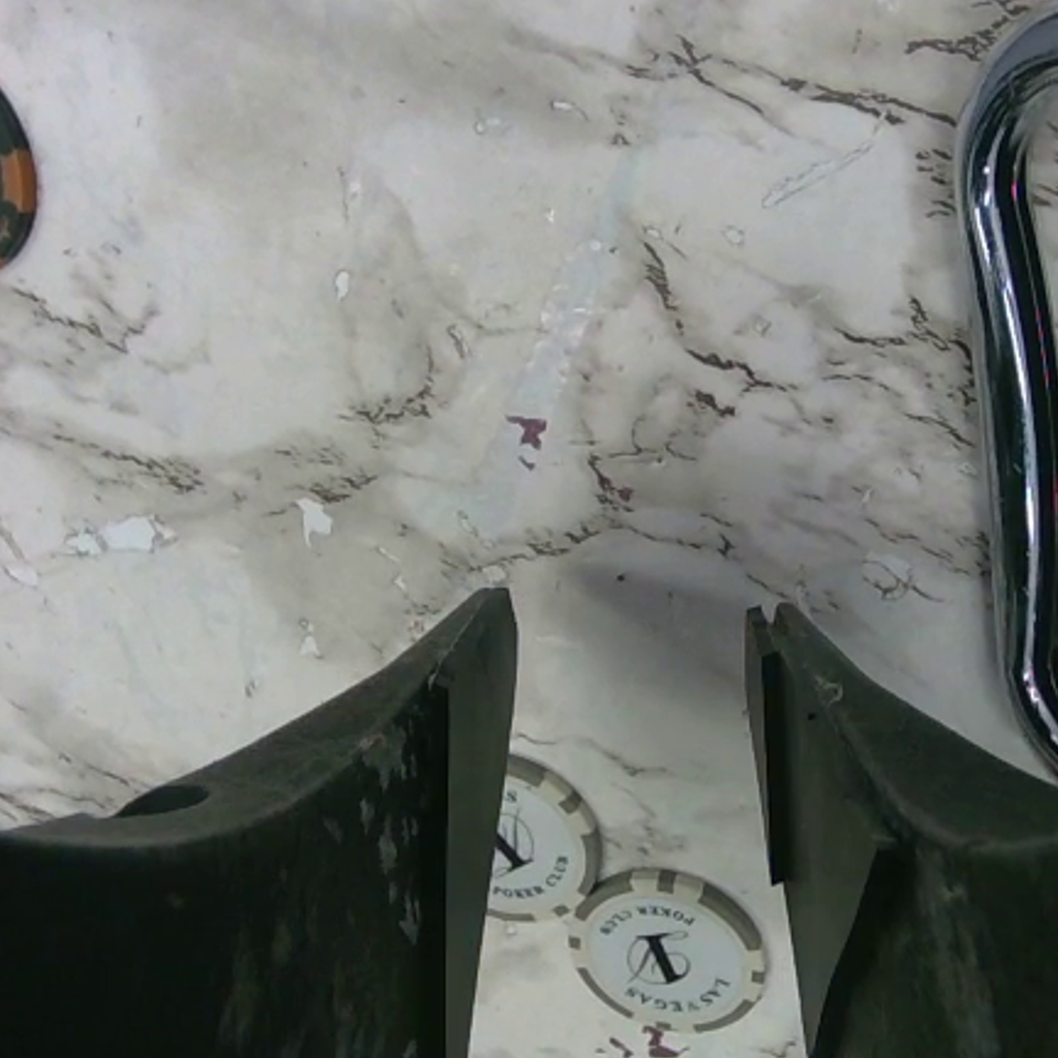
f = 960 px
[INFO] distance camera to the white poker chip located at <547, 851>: 189 millimetres.
